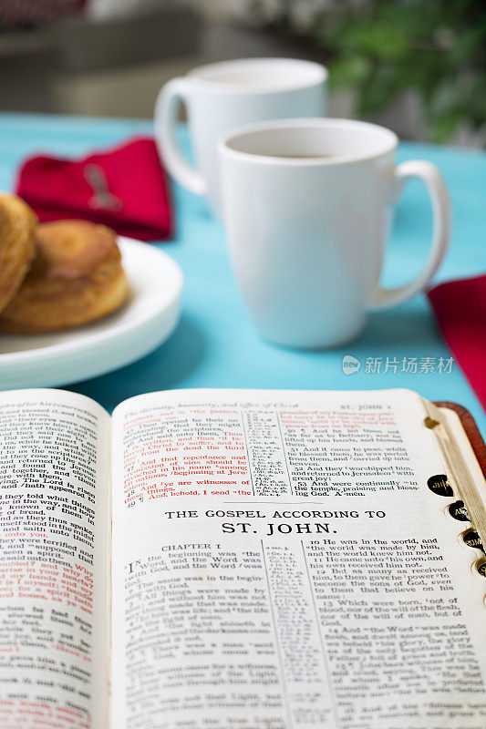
[request] Any idea how far the red cloth napkin located at x=102, y=190 is from the white ceramic mug located at x=319, y=224, in centimeters?
[reply] about 25.6 cm
[request] Any idea how far the white mug handle located at x=437, y=232 is from the white rim of mug located at x=305, y=124, in centimeters?
[reply] about 9.8 cm
[request] Any idea how far pixel x=441, y=545 is from pixel x=450, y=370, in centimeters?
[reply] about 14.4 cm
[request] Any idea how far pixel x=56, y=184 is from pixel x=70, y=491, in centimeters?
[reply] about 33.5 cm
[request] Looking at this photo, what's the depth of the white ceramic mug located at x=319, y=224, in centimeters?
[reply] about 57.4 cm
[request] Quick one: depth of the red cloth napkin located at x=102, y=190, in centimeters?
[reply] about 78.8 cm
